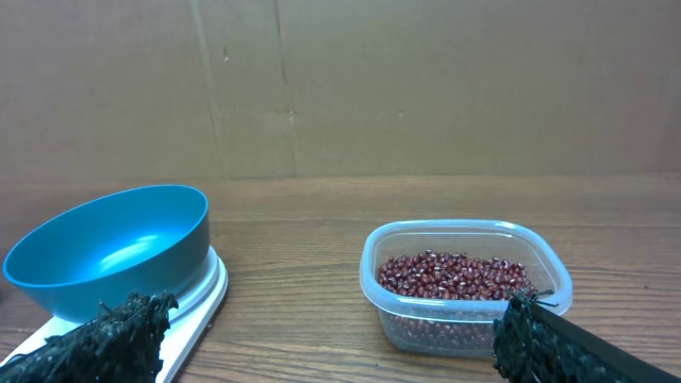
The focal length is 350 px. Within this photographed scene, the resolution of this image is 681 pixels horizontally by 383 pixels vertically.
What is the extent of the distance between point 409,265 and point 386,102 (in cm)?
32.8

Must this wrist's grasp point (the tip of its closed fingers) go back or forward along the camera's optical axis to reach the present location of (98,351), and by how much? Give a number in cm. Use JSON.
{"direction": "back", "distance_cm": 2.6}

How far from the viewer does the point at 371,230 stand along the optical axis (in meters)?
0.47

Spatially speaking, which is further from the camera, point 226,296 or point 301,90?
point 301,90

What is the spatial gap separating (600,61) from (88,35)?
2.712 ft

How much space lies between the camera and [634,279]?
0.34 metres

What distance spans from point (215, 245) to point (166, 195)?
10.2 centimetres

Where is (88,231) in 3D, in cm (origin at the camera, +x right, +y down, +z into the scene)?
(-26.6, 4.5, 36.7)

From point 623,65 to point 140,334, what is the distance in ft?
2.17

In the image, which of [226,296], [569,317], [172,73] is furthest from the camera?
[172,73]

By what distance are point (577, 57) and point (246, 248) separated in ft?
1.80

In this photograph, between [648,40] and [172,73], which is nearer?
[648,40]

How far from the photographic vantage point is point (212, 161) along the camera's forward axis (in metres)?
0.66

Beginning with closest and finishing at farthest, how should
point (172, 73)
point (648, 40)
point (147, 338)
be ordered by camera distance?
point (147, 338) → point (648, 40) → point (172, 73)

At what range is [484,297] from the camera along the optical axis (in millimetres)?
278

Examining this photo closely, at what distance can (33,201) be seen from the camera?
64.9 cm

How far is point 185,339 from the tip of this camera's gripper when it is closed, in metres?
0.26

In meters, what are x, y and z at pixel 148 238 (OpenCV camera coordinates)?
(-0.218, 0.057, 0.396)

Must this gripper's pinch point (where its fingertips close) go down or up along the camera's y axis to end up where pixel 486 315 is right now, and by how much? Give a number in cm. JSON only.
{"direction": "down", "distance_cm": 5.2}

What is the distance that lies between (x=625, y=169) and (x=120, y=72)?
88.1 centimetres

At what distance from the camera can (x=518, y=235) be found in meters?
0.32

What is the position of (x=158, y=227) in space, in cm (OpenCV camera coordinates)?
(-20.9, 4.4, 40.0)

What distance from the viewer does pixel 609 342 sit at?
0.932 ft

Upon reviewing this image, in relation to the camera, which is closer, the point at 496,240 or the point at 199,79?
the point at 496,240

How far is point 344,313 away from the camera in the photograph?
0.34 meters

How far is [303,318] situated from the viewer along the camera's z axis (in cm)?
33.5

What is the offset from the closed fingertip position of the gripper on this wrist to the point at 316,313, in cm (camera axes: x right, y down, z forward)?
(-2.0, 8.7, 24.4)
